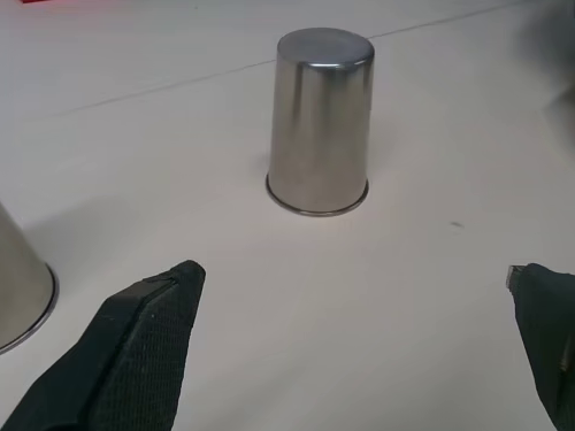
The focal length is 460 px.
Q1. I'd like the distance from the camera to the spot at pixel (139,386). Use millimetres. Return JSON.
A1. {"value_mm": 69}

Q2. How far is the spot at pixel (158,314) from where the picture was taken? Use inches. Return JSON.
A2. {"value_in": 3.1}

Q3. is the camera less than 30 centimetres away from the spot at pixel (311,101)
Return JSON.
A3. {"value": true}

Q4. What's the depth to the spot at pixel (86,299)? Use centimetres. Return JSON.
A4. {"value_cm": 20.9}

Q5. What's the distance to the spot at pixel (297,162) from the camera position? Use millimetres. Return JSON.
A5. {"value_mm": 235}

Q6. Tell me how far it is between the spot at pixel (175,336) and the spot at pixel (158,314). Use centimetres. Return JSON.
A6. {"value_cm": 0.9}

